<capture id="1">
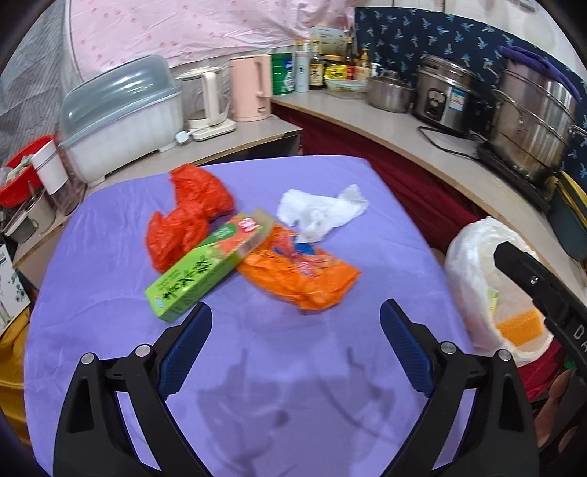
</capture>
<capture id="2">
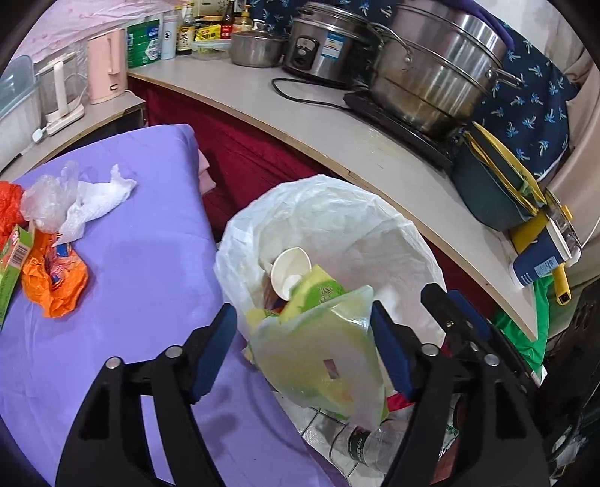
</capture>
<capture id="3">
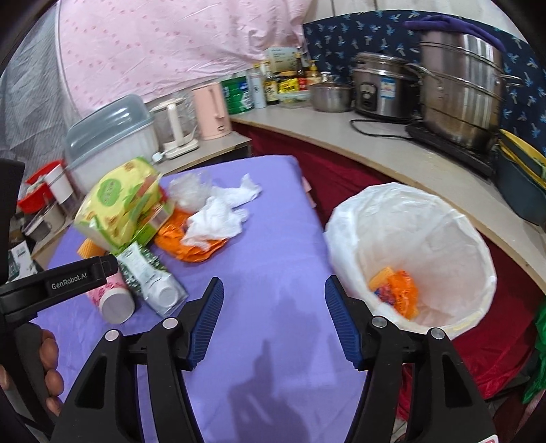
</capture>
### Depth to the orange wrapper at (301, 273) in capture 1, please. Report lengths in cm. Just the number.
23.6

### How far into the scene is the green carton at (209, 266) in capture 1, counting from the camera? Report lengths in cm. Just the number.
21.6

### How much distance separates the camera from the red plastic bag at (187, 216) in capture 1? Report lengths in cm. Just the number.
25.5

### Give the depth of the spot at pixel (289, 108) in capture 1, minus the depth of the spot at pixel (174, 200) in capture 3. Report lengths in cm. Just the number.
40.0

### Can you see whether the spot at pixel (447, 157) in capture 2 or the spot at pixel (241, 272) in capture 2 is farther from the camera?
spot at pixel (447, 157) in capture 2

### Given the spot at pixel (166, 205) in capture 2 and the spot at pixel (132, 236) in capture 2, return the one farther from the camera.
spot at pixel (166, 205) in capture 2

